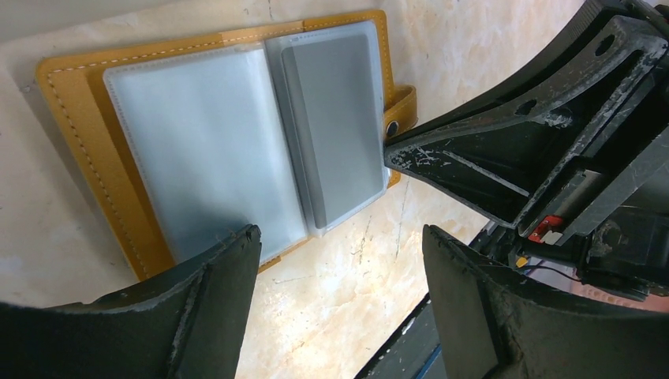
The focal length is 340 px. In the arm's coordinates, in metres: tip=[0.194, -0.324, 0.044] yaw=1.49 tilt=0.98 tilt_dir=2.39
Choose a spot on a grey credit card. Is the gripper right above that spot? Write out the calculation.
Grey credit card: at (335, 127)
Where the gripper would land: (302, 221)
Gap right in the image ~ 0.014 m
Gap up in the image ~ 0.046 m
Image right, in the arm's axes = (cos(yaw), sin(yaw)) = (cos(1.49), sin(1.49)) = (0.081, 0.997)
Image up, in the arm's axes = (-sin(yaw), cos(yaw)) = (-0.997, 0.081)
Move = gap right * image right + gap up * image up = 0.014 * (0.081, 0.997) + 0.046 * (-0.997, 0.081) = (-0.045, 0.018) m
New position = tip + move = (0.194, -0.324) + (-0.045, 0.018) = (0.149, -0.306) m
Length of the move = sqrt((-0.045)**2 + 0.018**2) = 0.048 m
Lined up (within 0.02 m)? 0.048 >= 0.02, so no
